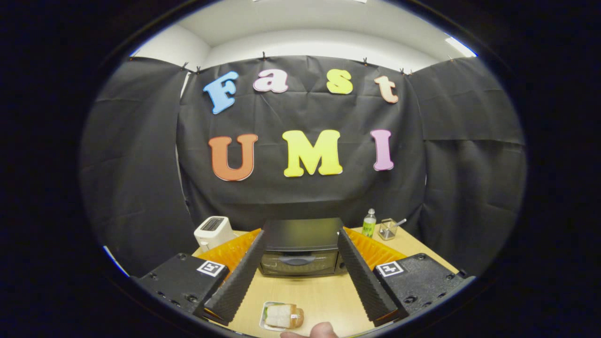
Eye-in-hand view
<question>Compute the depth of the green bottle at (369, 224) in camera coordinates. I need it in cm.</question>
<answer>Estimated at 61 cm.</answer>
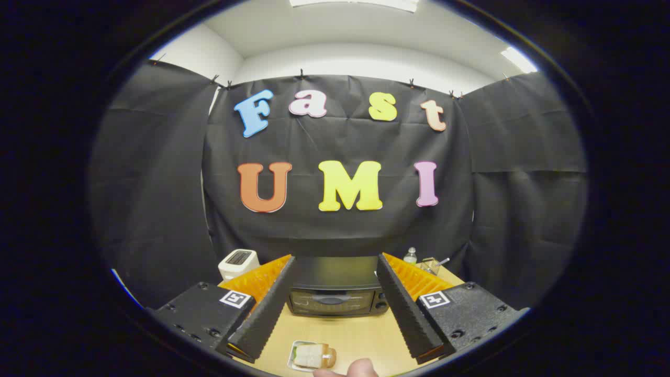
<question>Compute the depth of the black toaster oven at (335, 292) in camera coordinates. I need it in cm.</question>
<answer>Estimated at 39 cm.</answer>
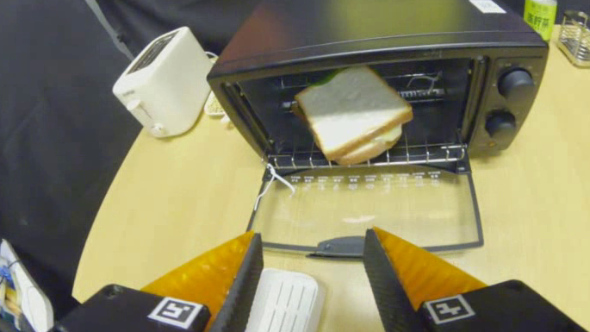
<question>Compute the depth of the black toaster oven at (383, 27) in camera coordinates. I need it in cm.</question>
<answer>Estimated at 21 cm.</answer>
